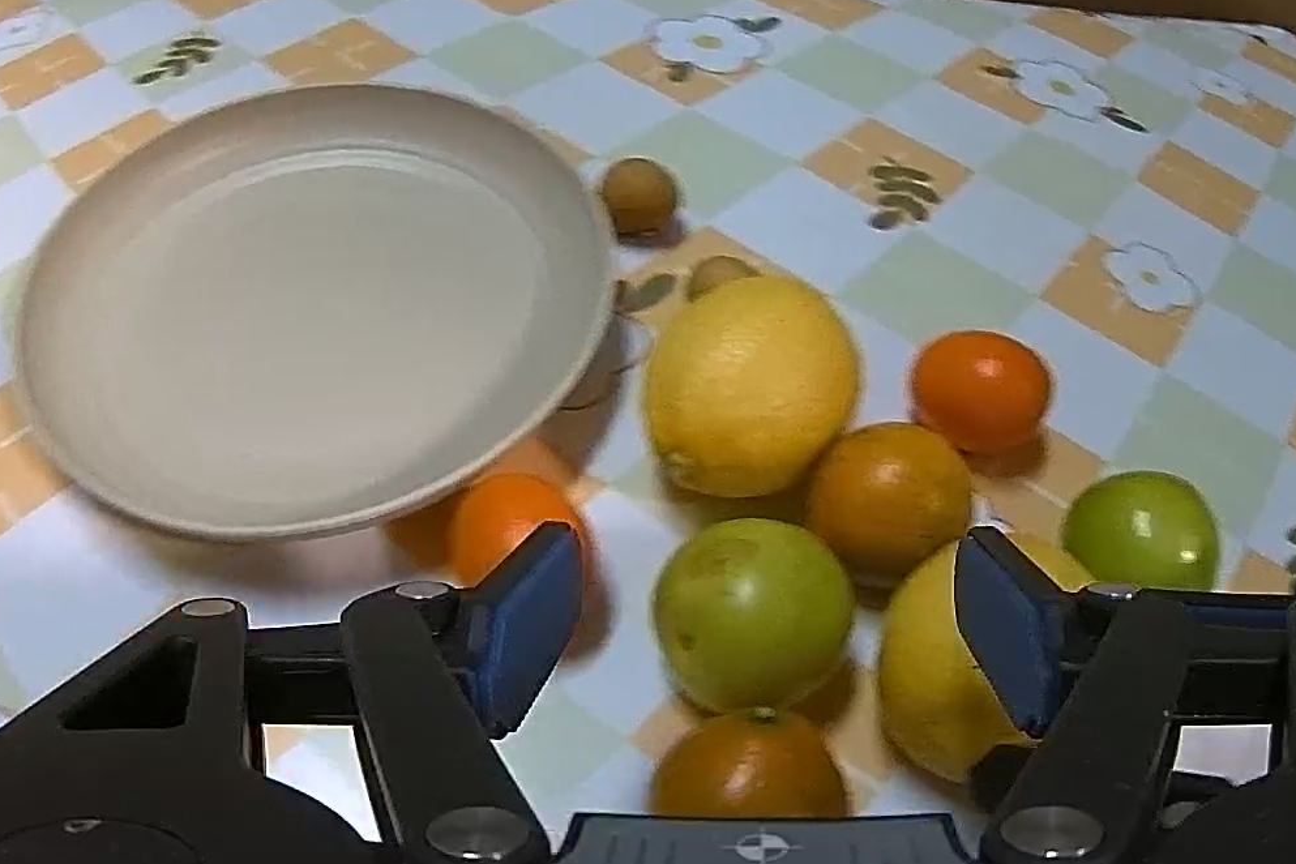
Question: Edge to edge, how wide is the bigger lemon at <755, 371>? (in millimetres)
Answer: around 59 millimetres

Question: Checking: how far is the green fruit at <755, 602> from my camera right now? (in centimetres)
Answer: around 20.7 centimetres

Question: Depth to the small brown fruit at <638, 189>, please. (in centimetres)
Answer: around 33.1 centimetres

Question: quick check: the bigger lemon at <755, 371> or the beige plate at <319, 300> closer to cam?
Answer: the bigger lemon

